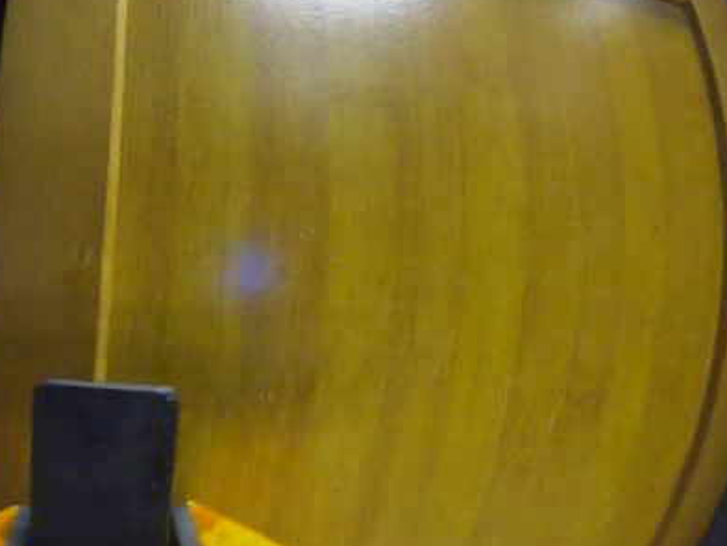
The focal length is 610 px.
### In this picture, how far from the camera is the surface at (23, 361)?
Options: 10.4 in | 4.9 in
4.9 in

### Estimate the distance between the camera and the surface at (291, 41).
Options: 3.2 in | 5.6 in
5.6 in

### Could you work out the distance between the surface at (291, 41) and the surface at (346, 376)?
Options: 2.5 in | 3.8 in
3.8 in

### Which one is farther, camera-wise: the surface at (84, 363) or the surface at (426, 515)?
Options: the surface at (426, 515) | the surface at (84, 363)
the surface at (426, 515)

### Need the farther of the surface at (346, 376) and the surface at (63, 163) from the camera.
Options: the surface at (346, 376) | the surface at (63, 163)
the surface at (346, 376)

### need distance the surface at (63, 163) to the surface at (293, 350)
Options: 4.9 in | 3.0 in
3.0 in

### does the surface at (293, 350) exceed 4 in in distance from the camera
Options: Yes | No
Yes

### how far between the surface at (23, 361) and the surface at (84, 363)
0.6 in

